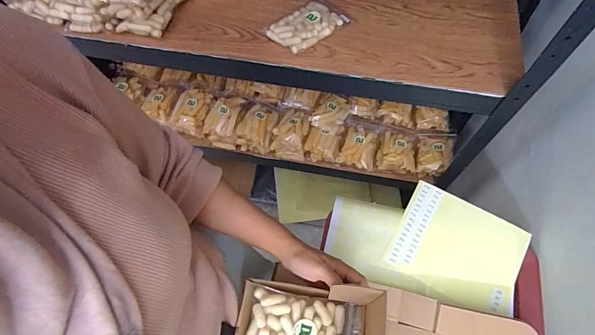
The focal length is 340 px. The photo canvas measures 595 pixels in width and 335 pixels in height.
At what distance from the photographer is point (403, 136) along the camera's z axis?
863mm

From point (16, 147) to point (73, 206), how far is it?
0.135 ft

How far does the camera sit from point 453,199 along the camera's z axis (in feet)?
2.00

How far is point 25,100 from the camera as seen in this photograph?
0.20m

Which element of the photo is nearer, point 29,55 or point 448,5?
point 29,55

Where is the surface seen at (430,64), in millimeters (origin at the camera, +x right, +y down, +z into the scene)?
(220, -171, 538)

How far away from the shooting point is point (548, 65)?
1.413 ft

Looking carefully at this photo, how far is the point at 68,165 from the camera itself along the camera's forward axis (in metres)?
0.20

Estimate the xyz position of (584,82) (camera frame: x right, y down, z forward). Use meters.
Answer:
(0.468, -0.139, 0.520)

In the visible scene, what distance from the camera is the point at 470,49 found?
54.4 cm

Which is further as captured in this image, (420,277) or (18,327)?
(420,277)

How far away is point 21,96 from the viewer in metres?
0.19

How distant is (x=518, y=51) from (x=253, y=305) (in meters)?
0.58

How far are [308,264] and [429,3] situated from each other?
51.4cm

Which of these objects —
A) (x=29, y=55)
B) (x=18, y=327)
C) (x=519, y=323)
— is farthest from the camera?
(x=519, y=323)

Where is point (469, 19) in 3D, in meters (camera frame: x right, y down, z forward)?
(0.310, -0.266, 0.578)

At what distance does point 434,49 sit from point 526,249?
38.2cm

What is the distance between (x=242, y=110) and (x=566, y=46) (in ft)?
2.19

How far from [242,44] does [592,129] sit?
573 mm

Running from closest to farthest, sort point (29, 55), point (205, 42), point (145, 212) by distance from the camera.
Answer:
point (29, 55), point (145, 212), point (205, 42)

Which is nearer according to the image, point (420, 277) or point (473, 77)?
point (473, 77)

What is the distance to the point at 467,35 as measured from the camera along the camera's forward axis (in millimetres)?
559

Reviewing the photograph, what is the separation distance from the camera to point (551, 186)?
1.845 feet
